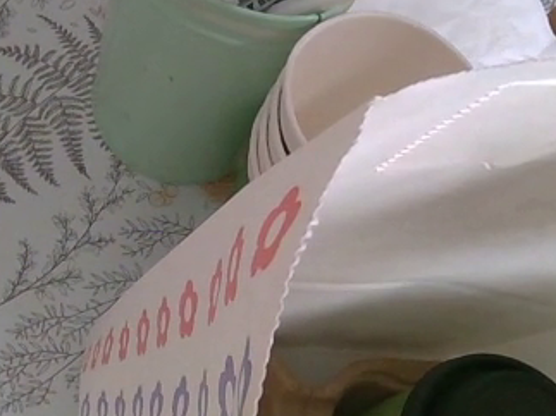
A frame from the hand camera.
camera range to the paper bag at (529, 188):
0.180 m
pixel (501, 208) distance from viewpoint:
0.194 m
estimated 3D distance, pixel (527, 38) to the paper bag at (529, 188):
0.319 m
